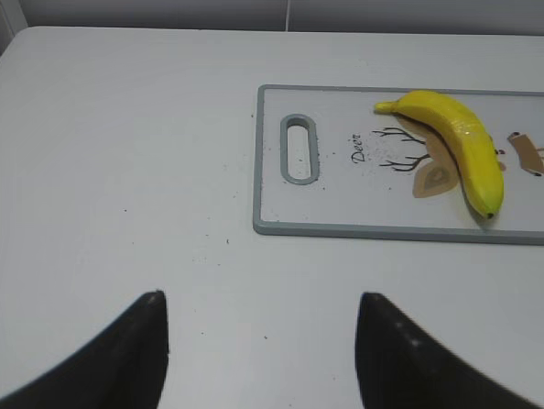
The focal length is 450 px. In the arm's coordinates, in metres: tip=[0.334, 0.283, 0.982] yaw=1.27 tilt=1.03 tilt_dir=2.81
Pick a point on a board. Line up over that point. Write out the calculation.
Board: pixel (323, 226)
Spot straight below the gripper: below the picture
Offset right in the picture ≈ 0.076 m
Offset up in the picture ≈ 0.201 m
Picture right, in the arm's axes = (cos(yaw), sin(yaw)) = (cos(1.27), sin(1.27)) = (0.296, 0.955)
Picture up, in the arm's axes = (-sin(yaw), cos(yaw)) = (-0.955, 0.296)
Move = offset right * picture right + offset up * picture up = 0.076 * (0.296, 0.955) + 0.201 * (-0.955, 0.296) = (-0.169, 0.132) m
Target = tip + move = (0.334, 0.283) + (-0.169, 0.132) = (0.165, 0.415) m
Distance to move = sqrt((-0.169)^2 + 0.132^2) = 0.214 m
Already lined up (within 0.02 m)? 0.214 >= 0.02, so no
